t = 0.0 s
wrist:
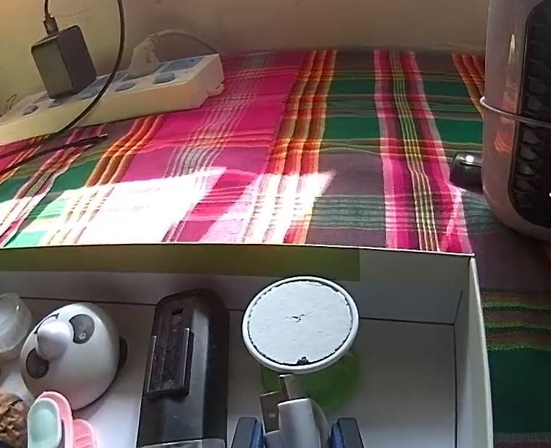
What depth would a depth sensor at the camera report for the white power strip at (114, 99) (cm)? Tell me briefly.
36.7 centimetres or so.

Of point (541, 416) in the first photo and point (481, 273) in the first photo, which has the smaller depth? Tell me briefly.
Point (541, 416) in the first photo is the nearer one.

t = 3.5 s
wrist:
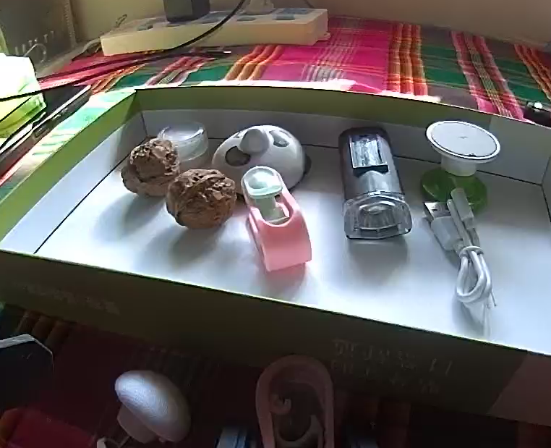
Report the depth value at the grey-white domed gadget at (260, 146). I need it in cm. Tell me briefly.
It's about 20.9 centimetres away.

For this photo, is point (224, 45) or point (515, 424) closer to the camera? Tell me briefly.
Point (515, 424), by the look of it.

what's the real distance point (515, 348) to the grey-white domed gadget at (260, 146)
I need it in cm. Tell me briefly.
I'd say 14.7 centimetres.

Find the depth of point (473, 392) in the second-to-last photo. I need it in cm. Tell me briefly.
Roughly 10.8 centimetres.

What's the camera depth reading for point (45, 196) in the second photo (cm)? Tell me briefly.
Roughly 19.8 centimetres from the viewpoint.

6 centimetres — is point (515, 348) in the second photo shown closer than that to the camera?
no

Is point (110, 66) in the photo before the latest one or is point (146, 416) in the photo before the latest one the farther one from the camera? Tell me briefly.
Point (110, 66) in the photo before the latest one lies farther out.

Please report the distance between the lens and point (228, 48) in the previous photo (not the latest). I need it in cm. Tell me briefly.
46.1 centimetres from the camera.

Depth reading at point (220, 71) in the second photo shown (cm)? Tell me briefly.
36.4 centimetres.

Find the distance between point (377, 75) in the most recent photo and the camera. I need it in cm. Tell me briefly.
Point (377, 75) in the most recent photo sits about 34.5 centimetres away.

